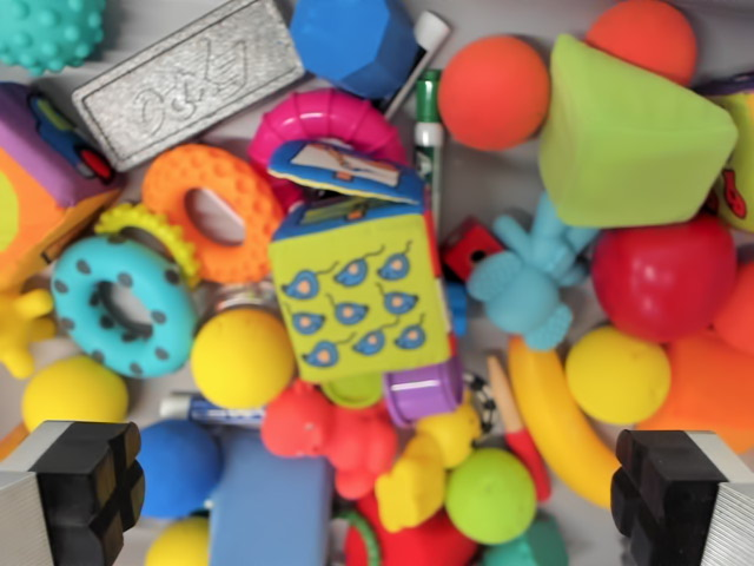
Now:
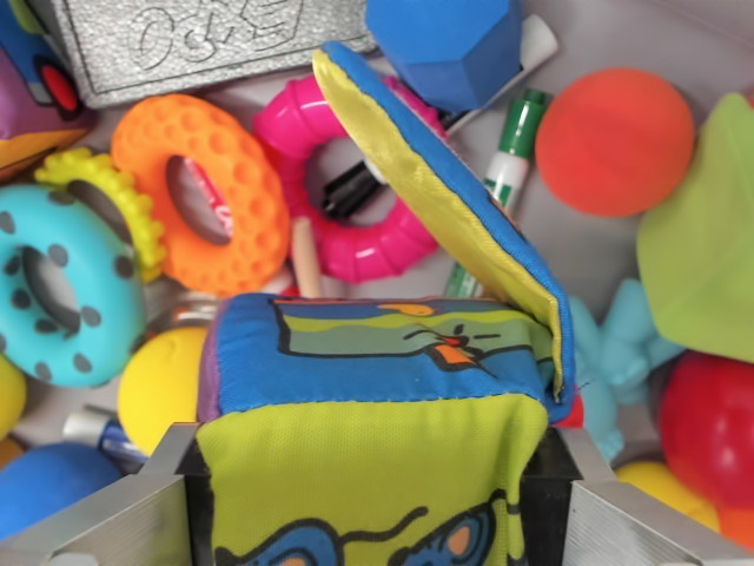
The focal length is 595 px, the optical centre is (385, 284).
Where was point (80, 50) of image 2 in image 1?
[103, 133]
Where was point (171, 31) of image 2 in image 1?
[161, 103]
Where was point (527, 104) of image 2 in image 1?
[427, 82]
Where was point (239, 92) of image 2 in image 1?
[221, 132]
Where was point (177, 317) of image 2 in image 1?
[219, 307]
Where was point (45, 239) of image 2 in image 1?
[113, 271]
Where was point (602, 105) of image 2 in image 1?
[472, 71]
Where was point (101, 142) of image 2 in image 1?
[136, 194]
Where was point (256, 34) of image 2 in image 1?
[219, 89]
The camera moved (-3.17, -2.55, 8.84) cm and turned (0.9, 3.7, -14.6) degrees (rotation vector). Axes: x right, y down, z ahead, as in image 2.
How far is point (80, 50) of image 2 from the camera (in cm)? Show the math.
Same point in image 1: (103, 133)
Lens distortion: small
Without the rotation = (103, 133) rotated by (-0.9, -3.7, 14.6) degrees = (104, 66)
Shift in x = 104 − 80 = 24 px
Pixels from centre = 104 − 385 = -281 px
Depth = (focal length × move right − pixels from centre × move ahead) / shift = (595 × (-3.17) − (-281) × 8.84) / 24 = (-1886.15 − (-2484.04)) / 24 = 597.89 / 24 = 24.9 cm
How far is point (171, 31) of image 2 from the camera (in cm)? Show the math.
Same point in image 1: (161, 103)
Lens distortion: small
Without the rotation = (161, 103) rotated by (-0.9, -3.7, 14.6) degrees = (171, 52)
Shift in y = 52 − 31 = 21 px
Pixels from centre = 52 − 284 = -232 px
Depth = (focal length × move down − pixels from centre × move ahead) / shift = (595 × (-2.55) − (-232) × 8.84) / 21 = (-1517.25 − (-2050.88)) / 21 = 533.63 / 21 = 25.4 cm
